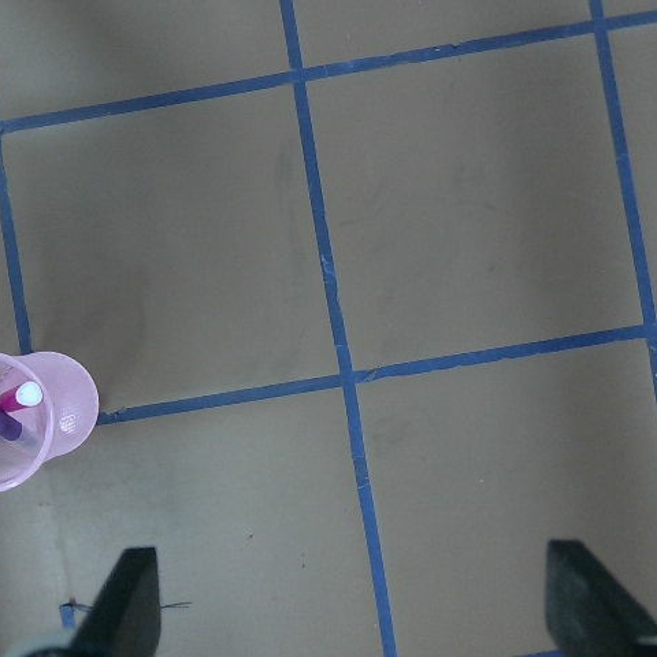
### The pink pen: how far in front of the fingers, along the direction the hand points? Answer in centimetres.
22.4 cm forward.

### do i go right to grab the pink pen? Reply YES or NO.
NO

